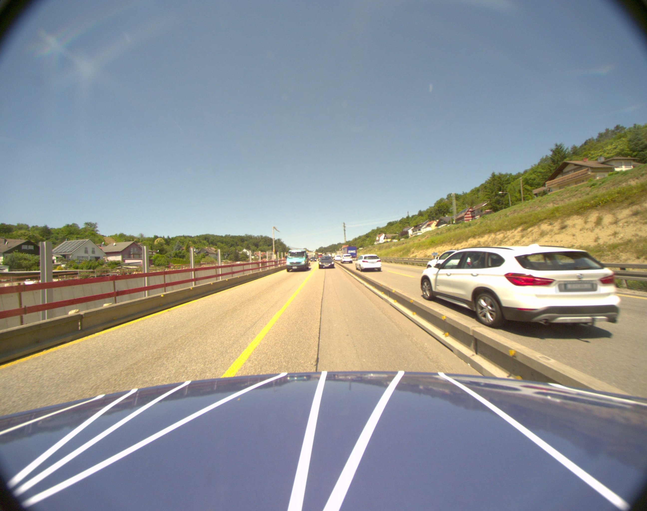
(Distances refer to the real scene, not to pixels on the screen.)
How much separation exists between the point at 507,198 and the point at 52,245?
85.0 meters

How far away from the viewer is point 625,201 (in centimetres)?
1460

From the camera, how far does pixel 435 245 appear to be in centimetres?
3407

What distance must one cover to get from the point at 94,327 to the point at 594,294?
8765 mm

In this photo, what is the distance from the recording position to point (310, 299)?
338 inches

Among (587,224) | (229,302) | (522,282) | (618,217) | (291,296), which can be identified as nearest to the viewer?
(522,282)

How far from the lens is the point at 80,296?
99.0 feet

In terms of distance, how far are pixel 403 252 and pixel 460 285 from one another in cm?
4136

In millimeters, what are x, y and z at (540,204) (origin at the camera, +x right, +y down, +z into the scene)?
(36108, -9020, 38081)

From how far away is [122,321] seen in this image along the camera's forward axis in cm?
575

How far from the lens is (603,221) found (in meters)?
14.3

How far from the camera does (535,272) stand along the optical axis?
141 inches

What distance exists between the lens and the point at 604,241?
12.8 meters

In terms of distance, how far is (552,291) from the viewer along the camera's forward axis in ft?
10.4

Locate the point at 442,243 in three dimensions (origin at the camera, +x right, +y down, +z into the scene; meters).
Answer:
(16.81, -2.05, 32.29)

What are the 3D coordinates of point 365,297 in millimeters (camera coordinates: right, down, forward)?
(1549, 1496, 8609)

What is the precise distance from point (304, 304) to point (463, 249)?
80.0 feet

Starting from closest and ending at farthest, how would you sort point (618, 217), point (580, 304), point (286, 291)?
1. point (580, 304)
2. point (286, 291)
3. point (618, 217)

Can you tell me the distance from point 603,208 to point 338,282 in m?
18.9

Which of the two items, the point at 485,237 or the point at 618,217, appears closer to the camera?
the point at 618,217

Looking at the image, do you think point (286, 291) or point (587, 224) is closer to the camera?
point (286, 291)

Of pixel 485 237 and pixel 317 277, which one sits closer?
pixel 317 277

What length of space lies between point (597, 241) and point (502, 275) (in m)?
15.4
